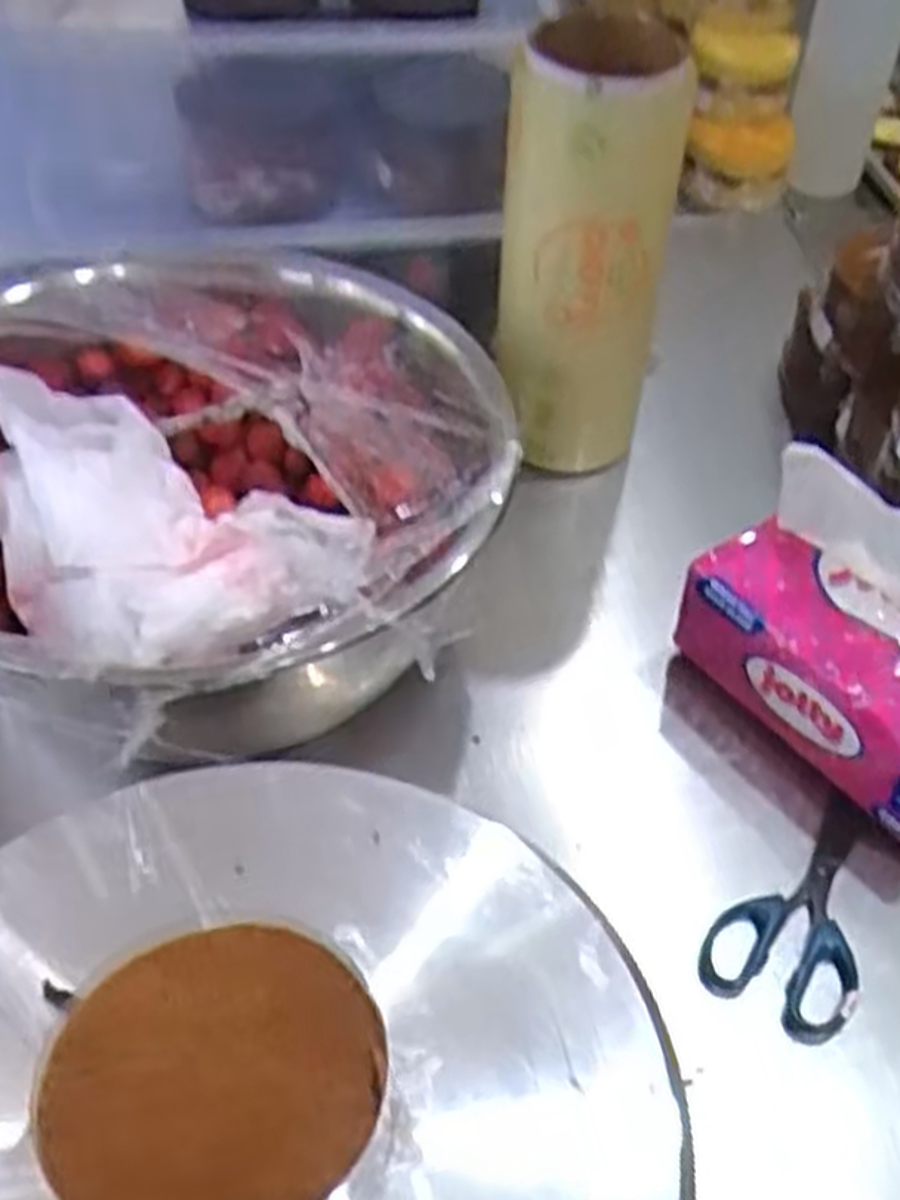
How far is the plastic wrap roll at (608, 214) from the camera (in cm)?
73.0
